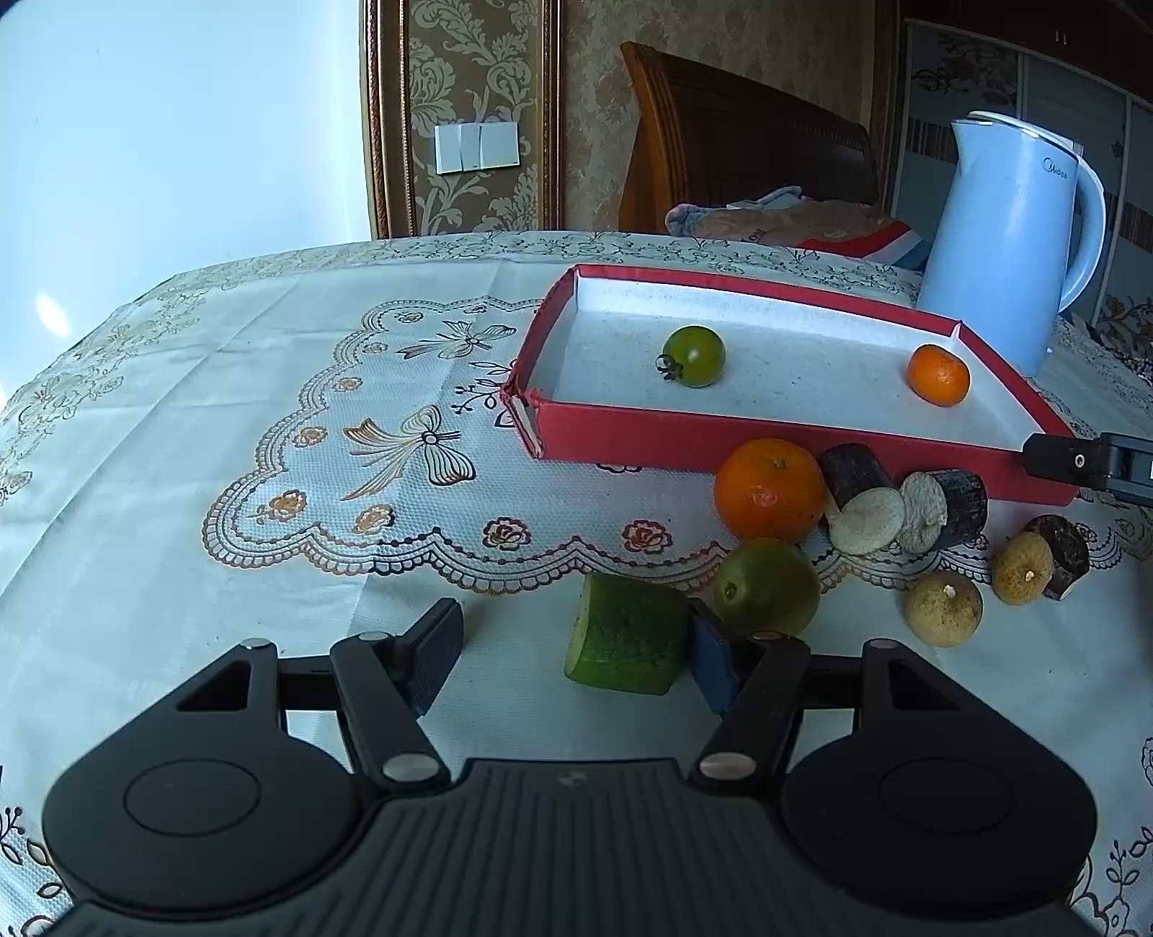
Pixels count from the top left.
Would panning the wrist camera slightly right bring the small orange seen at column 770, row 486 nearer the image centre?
Yes.
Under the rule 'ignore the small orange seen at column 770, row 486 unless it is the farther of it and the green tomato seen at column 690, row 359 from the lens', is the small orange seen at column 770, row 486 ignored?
Yes.
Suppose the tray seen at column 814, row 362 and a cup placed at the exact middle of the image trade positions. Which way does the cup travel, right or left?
Right.
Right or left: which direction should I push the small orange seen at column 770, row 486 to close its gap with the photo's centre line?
Left.
